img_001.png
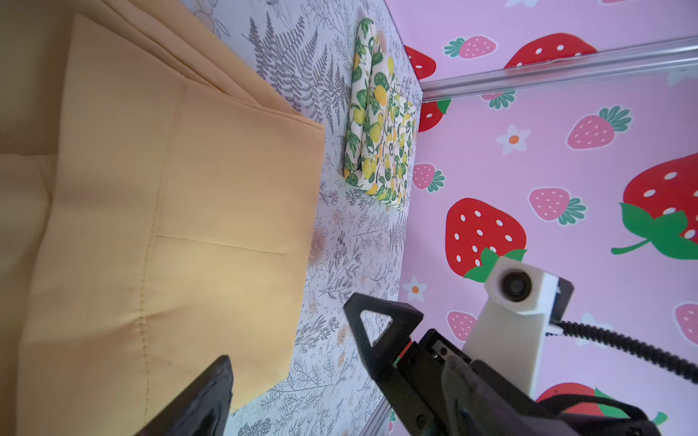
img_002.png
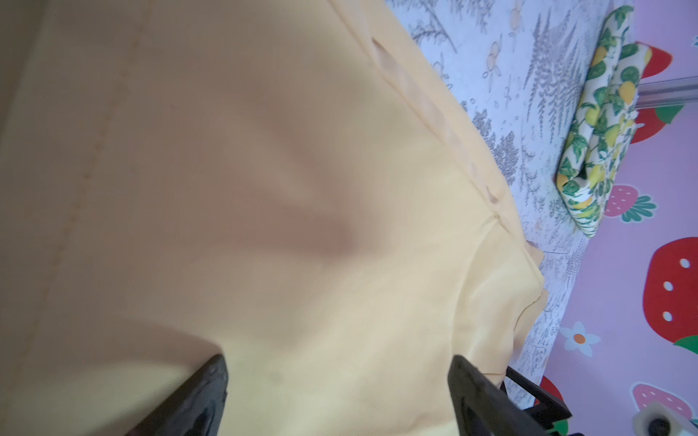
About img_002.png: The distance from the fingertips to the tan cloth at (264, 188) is 3 inches.
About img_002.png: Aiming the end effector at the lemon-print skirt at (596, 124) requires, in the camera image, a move up.
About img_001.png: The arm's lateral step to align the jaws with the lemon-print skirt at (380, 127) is 2 inches right.
